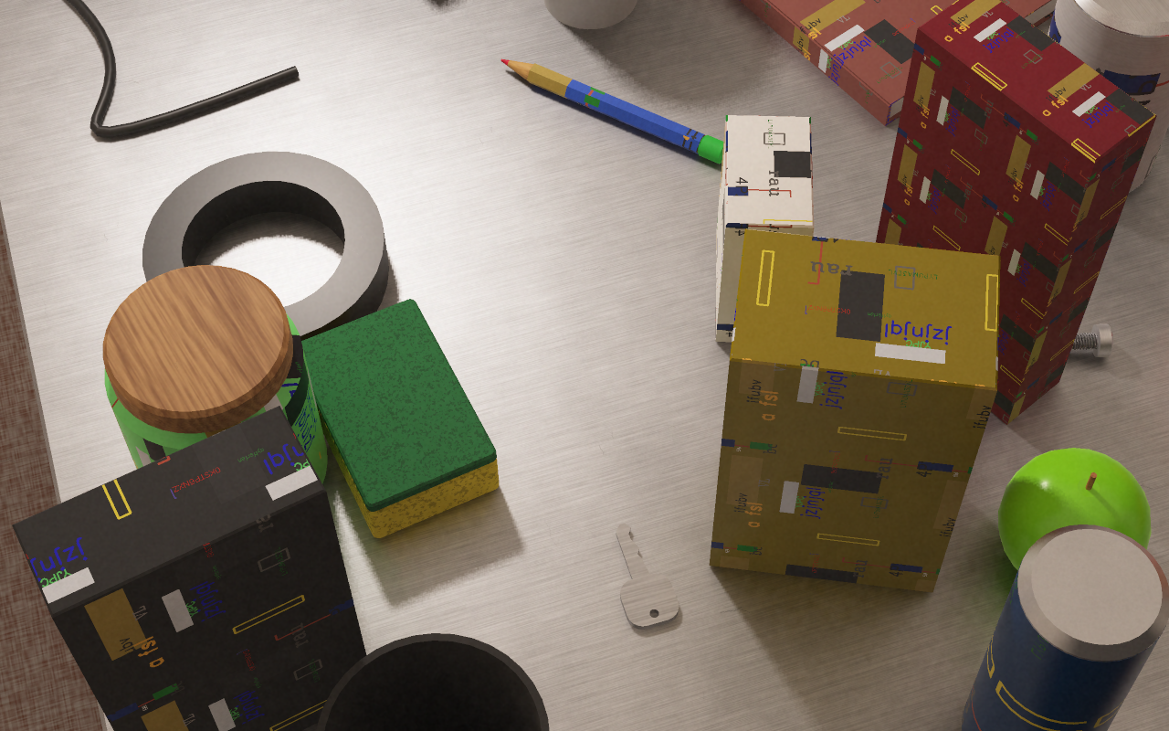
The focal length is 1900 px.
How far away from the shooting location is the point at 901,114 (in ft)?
2.559

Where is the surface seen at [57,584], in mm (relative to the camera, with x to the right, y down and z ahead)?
(-174, 72, 624)

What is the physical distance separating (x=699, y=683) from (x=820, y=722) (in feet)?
0.171

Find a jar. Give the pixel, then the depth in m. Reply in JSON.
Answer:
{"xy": [205, 363], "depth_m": 0.748}

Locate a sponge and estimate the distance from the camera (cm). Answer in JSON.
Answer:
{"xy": [398, 418], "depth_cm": 82.2}

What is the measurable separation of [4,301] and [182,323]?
3.978 ft

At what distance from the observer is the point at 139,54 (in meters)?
0.983

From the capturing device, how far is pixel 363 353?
33.13 inches

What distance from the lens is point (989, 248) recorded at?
30.91 inches

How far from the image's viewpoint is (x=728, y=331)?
0.872 m

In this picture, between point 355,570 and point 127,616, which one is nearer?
point 127,616

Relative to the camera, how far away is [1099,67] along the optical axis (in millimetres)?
848

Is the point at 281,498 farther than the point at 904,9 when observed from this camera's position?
No

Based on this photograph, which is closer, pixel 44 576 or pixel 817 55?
pixel 44 576

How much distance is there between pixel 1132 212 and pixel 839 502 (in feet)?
0.872

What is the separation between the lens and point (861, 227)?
0.916m

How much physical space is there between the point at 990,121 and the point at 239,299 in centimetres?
30.6

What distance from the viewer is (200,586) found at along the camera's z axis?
2.131 ft

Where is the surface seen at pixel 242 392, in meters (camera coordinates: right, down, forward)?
(-0.133, 0.011, 0.741)
